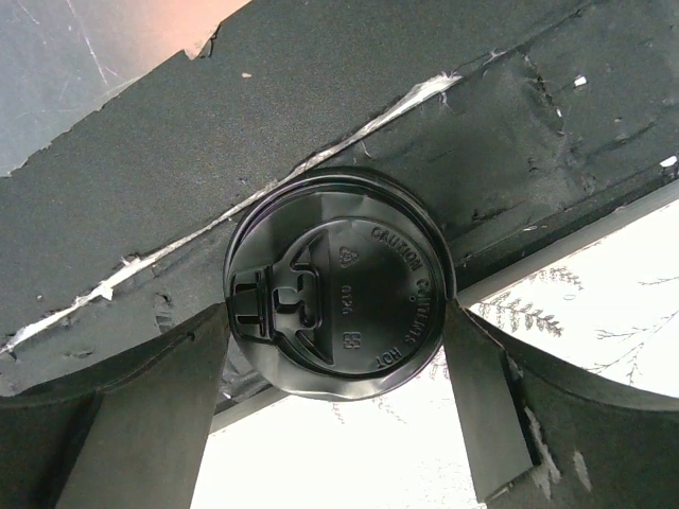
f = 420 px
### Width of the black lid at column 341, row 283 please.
It measures about 79 millimetres.

